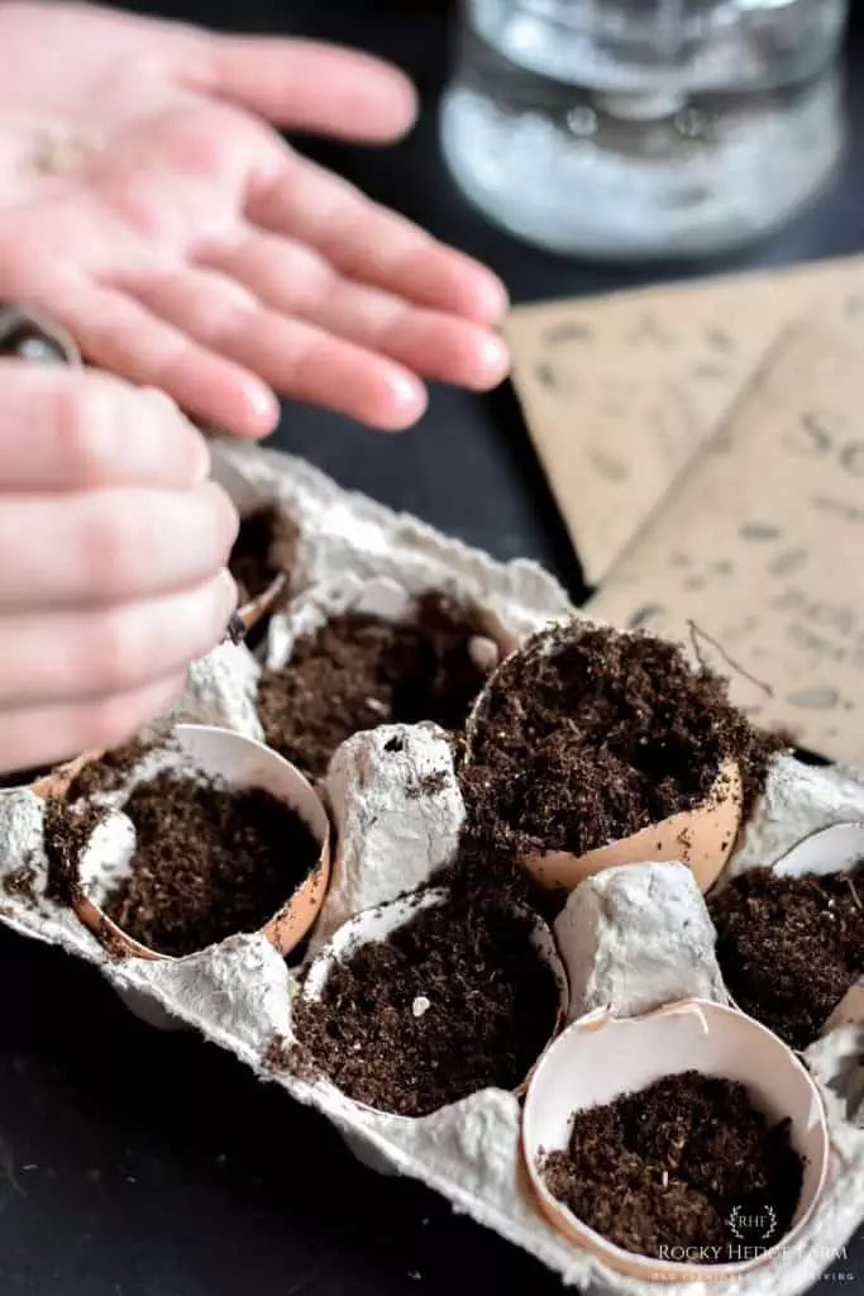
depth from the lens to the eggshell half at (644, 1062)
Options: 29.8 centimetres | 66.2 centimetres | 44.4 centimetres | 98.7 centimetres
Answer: 29.8 centimetres
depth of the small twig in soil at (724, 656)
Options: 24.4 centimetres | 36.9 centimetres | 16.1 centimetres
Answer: 36.9 centimetres
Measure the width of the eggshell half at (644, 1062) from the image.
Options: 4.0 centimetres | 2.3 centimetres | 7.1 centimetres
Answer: 4.0 centimetres
